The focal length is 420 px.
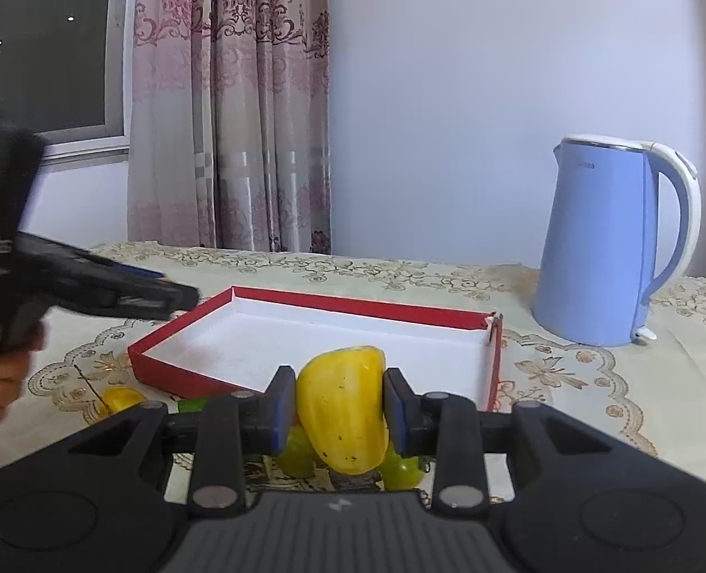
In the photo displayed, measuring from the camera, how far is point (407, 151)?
1.269 metres

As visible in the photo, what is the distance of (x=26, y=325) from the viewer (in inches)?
6.77

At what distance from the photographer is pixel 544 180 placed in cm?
102.4

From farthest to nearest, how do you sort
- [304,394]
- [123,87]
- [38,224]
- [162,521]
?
[123,87]
[38,224]
[304,394]
[162,521]

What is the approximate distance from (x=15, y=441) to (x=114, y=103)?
1.086 m

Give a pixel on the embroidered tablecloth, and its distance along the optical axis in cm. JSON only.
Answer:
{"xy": [661, 396], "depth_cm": 31.6}

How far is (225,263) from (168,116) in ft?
1.710

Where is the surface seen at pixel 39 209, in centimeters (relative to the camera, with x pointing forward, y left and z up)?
(89.5, 85.1, 20.3)

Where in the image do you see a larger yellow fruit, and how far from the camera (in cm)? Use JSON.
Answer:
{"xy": [343, 408], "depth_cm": 13.0}

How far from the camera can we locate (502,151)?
107.6 cm

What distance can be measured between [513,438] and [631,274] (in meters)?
0.424

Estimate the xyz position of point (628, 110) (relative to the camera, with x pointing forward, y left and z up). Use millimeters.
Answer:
(799, -680, 423)

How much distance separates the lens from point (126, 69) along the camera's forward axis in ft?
3.206

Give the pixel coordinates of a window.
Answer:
(35, 30)

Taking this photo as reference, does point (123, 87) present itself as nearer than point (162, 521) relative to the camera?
No

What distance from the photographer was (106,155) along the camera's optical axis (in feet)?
3.351

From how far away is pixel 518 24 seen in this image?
3.015 feet

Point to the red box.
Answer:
(171, 363)

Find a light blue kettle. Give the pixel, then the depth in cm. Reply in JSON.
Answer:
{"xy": [599, 244], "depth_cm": 40.7}

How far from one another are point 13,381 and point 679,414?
1.646 feet

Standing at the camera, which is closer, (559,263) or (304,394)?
(304,394)

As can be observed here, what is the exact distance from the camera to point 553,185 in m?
1.013
